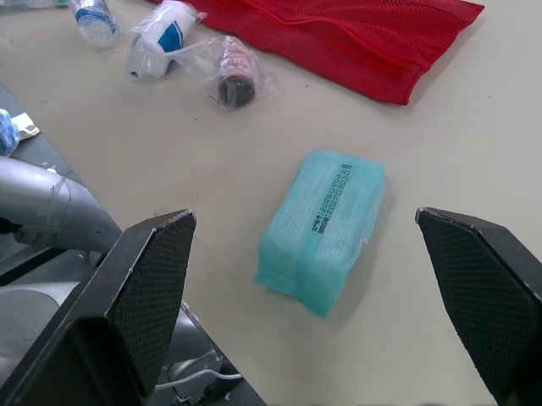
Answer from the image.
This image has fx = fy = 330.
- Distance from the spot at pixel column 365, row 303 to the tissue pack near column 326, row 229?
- about 1.6 inches
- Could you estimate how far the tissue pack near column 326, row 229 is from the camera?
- about 6.3 inches
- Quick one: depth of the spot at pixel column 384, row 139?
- about 8.7 inches
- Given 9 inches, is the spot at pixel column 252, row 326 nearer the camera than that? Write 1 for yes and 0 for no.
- 1
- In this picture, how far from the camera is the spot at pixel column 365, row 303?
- about 6.2 inches
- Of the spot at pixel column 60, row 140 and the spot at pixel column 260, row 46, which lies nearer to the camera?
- the spot at pixel column 60, row 140
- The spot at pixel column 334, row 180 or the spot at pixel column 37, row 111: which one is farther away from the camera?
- the spot at pixel column 37, row 111
